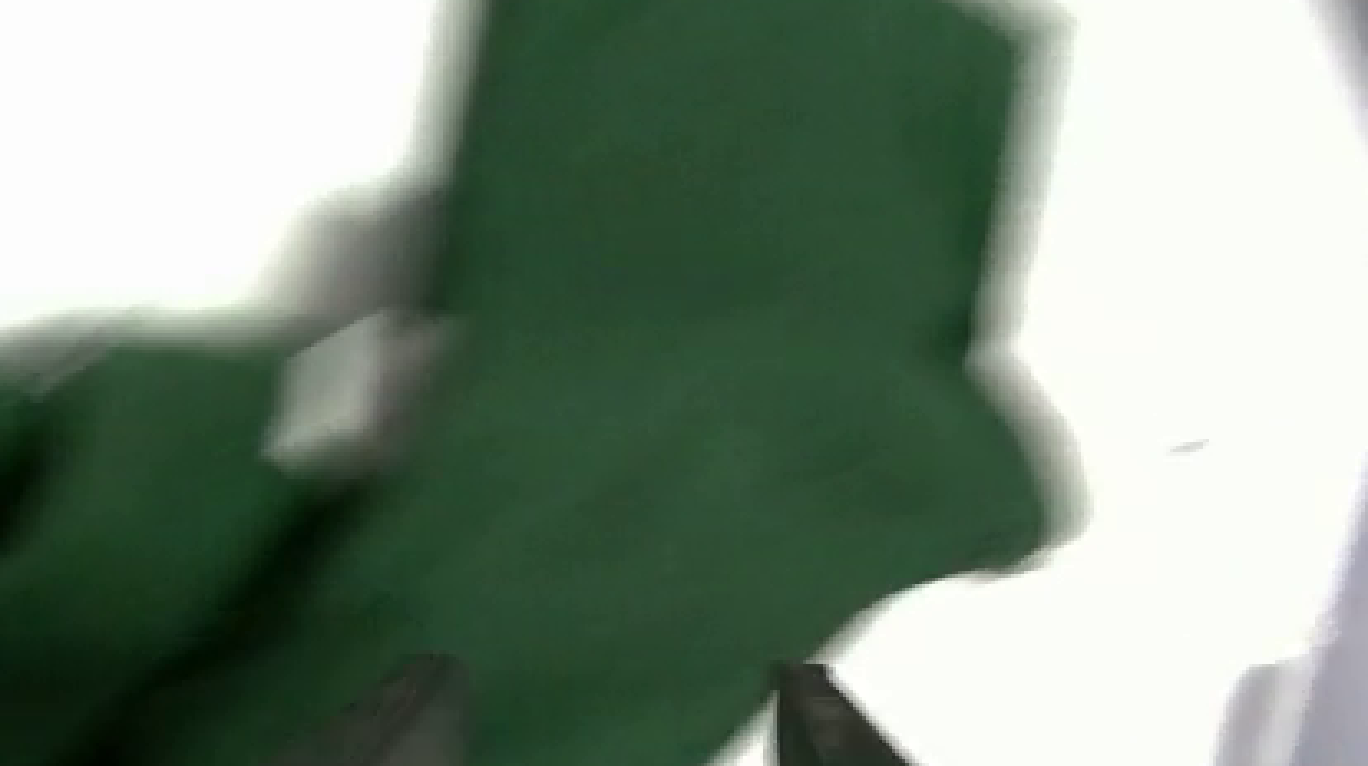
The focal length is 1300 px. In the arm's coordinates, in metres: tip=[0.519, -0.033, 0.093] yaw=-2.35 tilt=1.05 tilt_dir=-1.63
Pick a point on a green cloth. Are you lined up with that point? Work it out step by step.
Green cloth: at (14, 615)
Going straight down, the gripper lands at: (374, 617)
Offset right in the image: about -0.049 m
Offset up in the image: about 0.014 m
Image right, in the arm's axes = (cos(yaw), sin(yaw)) = (cos(-2.35), sin(-2.35)) = (-0.703, -0.711)
Image up, in the arm's axes = (-sin(yaw), cos(yaw)) = (0.711, -0.703)
Move = offset right * image right + offset up * image up = -0.049 * (-0.703, -0.711) + 0.014 * (0.711, -0.703) = (0.044, 0.025) m
Goal = tip + move = (0.519, -0.033) + (0.044, 0.025) = (0.563, -0.008) m
Length of the move = sqrt(0.044^2 + 0.025^2) = 0.051 m
Lined up (within 0.02 m)? 0.051 >= 0.02, so no
